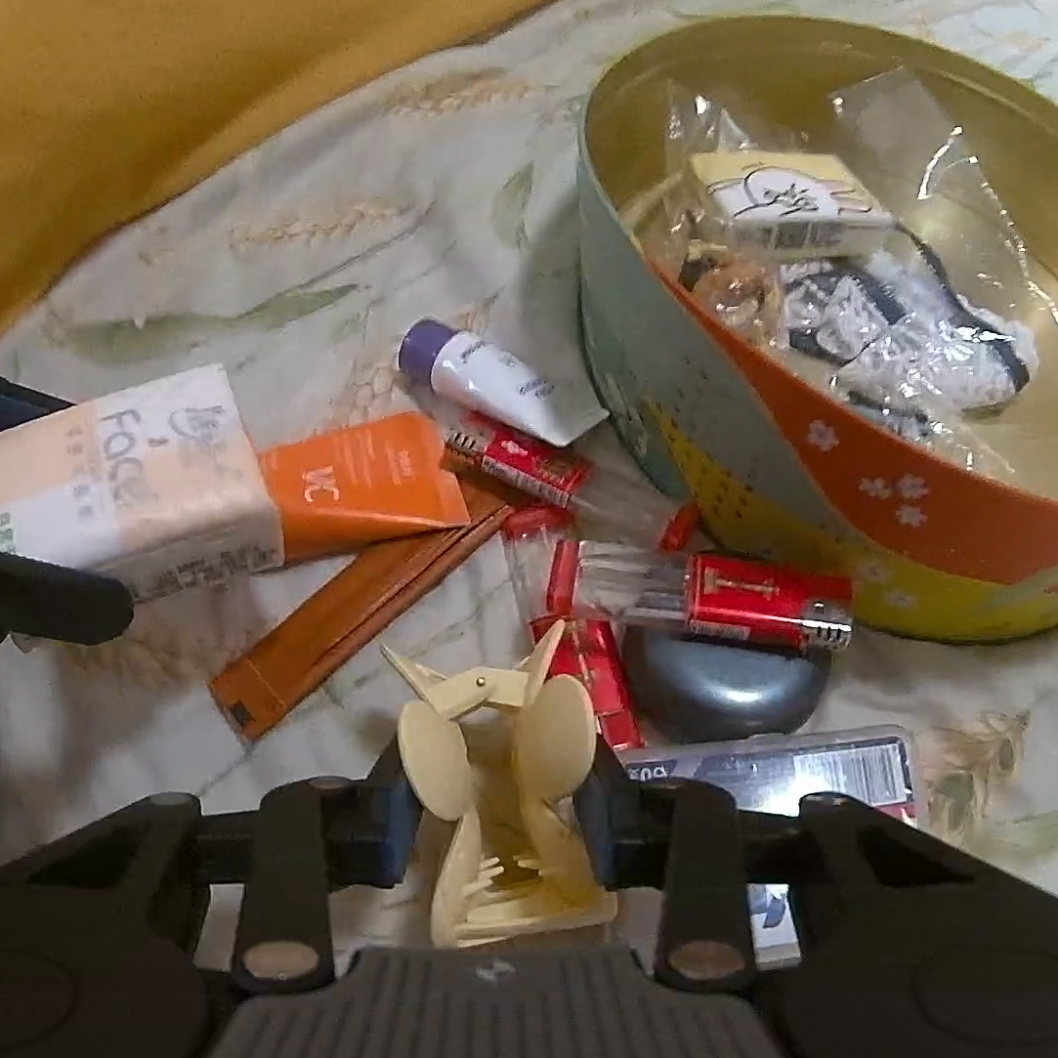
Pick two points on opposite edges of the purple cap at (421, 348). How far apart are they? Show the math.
True size ~ 2.2 cm
Edges: (407, 374), (438, 321)
Size in the image = sqrt((438 - 407)**2 + (374 - 321)**2) = 61 px
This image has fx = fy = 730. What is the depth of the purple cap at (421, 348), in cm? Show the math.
Distance from the camera = focal length * true size / size in the image = 730 * 2.2 / 61 = 26.3 cm
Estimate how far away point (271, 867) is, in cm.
7.3
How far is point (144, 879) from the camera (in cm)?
6.6
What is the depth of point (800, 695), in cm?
18.4
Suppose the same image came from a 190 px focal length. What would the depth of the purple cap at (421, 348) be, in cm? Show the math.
Distance from the camera = focal length * true size / size in the image = 190 * 2.2 / 61 = 6.9 cm
